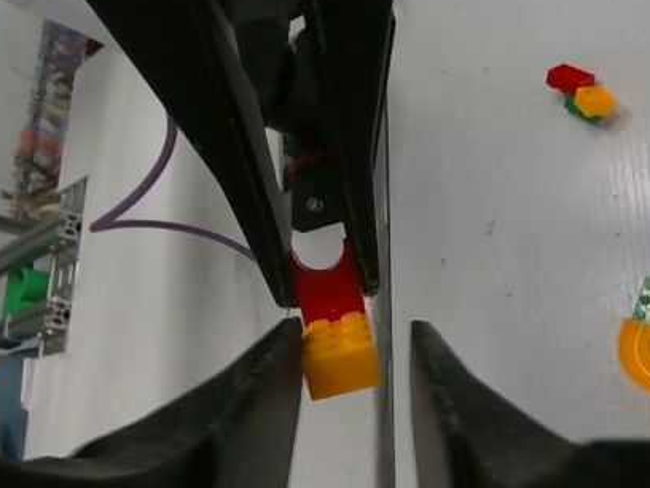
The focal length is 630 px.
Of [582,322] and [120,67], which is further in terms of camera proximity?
[120,67]

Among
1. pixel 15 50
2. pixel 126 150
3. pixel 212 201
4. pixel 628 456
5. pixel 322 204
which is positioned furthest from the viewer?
pixel 15 50

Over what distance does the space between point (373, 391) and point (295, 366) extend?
0.316m

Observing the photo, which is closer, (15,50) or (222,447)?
(222,447)

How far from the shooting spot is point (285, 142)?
0.557 meters

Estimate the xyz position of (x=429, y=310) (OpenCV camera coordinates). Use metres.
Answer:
(0.071, 0.045, 0.420)

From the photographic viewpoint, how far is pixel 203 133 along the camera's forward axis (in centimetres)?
12.9

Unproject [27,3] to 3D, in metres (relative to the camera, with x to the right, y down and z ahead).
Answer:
(-0.174, -0.141, 0.383)

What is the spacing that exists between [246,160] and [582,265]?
0.273 metres

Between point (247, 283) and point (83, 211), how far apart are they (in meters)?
0.389

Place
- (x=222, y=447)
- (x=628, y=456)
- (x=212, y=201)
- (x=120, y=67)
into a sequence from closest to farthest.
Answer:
(x=628, y=456), (x=222, y=447), (x=212, y=201), (x=120, y=67)

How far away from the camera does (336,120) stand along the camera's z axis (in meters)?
0.128

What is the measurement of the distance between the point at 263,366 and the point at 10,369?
2.970ft

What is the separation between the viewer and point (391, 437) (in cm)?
41.9

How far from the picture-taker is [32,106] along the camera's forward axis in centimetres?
225.5

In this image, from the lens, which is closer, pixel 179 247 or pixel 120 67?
pixel 179 247

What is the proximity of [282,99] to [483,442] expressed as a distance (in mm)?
419

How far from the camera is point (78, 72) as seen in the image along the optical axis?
1015 millimetres

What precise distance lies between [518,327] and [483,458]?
0.318 m

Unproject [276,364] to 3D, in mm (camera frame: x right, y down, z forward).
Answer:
(-9, 22, 113)

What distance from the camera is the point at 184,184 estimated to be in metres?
0.706

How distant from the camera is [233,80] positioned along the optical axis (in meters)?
0.126

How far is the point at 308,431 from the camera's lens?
18.38 inches
